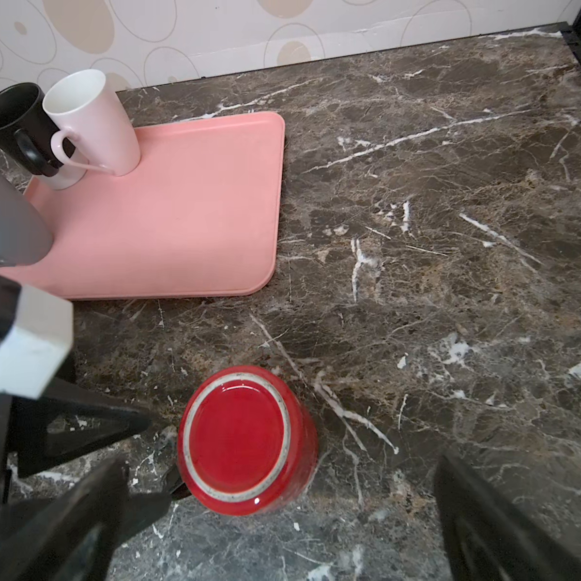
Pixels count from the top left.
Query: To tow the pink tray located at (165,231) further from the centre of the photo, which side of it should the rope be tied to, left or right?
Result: Left.
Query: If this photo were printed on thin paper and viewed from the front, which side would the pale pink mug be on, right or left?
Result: Left.
